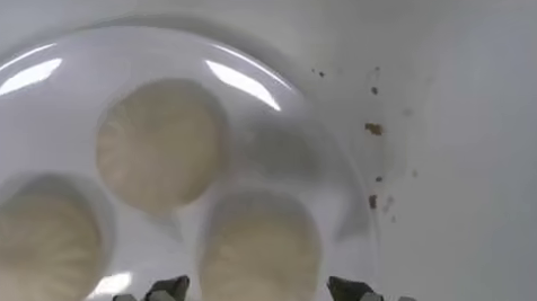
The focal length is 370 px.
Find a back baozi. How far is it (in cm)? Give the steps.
Position in the image: (258, 257)
Endpoints: (200, 264), (319, 264)
Apparent size = 319 - 200 = 119 px
Actual size ~ 8.4 cm
Depth = focal length * actual size / apparent size = 370 * 8.4 / 119 = 26.1 cm
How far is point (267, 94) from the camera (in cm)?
24.9
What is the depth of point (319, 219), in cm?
26.1
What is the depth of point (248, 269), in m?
0.255
